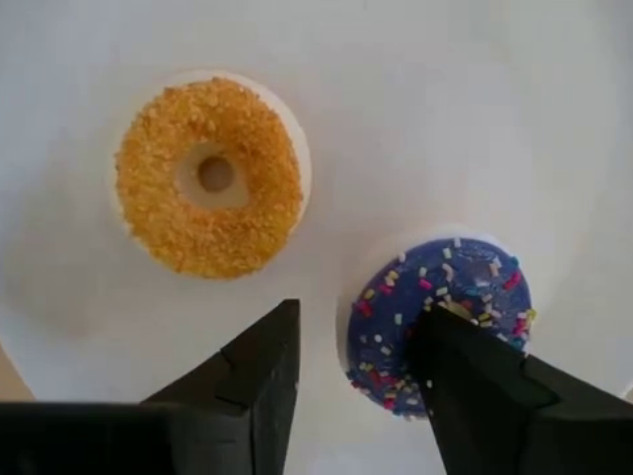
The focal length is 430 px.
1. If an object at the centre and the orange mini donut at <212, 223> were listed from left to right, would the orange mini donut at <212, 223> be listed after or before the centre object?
Before
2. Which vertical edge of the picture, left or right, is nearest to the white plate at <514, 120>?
Right
